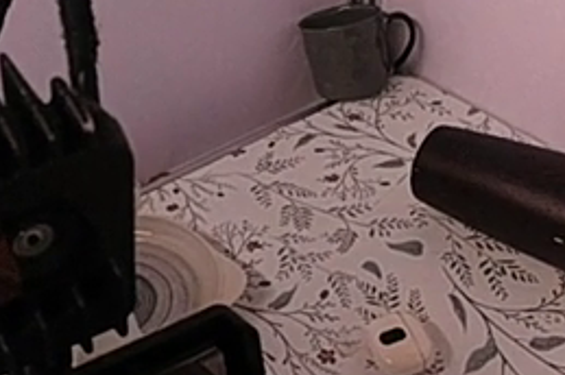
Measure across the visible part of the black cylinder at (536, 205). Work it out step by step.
Real size ≈ 8.3 cm
Edge pixels: (521, 251), (555, 151)
Size in the image = √((555 - 521)² + (251 - 151)²) = 106 px
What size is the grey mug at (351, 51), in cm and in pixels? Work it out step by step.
Real size ≈ 12.3 cm
Edge pixels: (311, 60), (416, 37)
Size in the image = √((416 - 311)² + (60 - 37)²) = 107 px
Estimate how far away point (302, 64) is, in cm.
86.0
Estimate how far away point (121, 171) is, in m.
0.109
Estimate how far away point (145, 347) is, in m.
0.170
